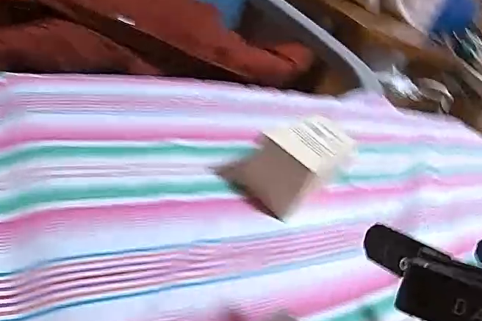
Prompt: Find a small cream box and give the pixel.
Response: (x=294, y=170)

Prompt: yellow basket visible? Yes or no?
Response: No.

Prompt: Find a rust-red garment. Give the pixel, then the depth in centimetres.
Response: (x=48, y=30), 47 cm

